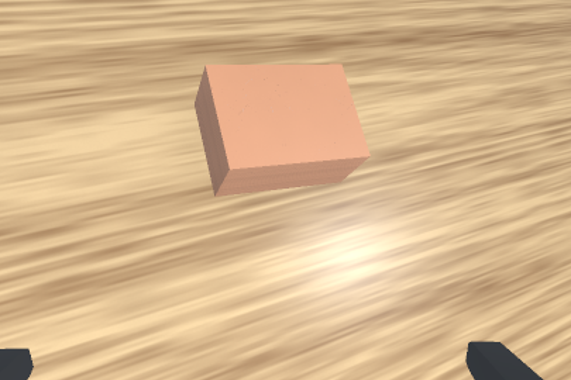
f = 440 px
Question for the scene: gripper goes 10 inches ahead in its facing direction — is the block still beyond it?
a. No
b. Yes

a.

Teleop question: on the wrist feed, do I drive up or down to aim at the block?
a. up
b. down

a.

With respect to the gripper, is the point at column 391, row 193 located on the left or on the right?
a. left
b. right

b.

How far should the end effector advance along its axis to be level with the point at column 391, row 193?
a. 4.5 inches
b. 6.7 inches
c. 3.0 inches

b.

